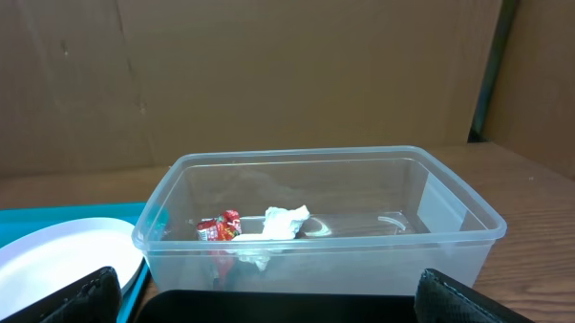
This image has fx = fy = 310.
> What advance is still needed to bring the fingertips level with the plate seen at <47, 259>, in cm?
About 22.2 cm along the axis.
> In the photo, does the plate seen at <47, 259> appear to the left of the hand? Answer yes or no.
Yes
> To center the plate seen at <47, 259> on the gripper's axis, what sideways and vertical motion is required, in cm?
It's 26.9 cm left and 18.2 cm down.
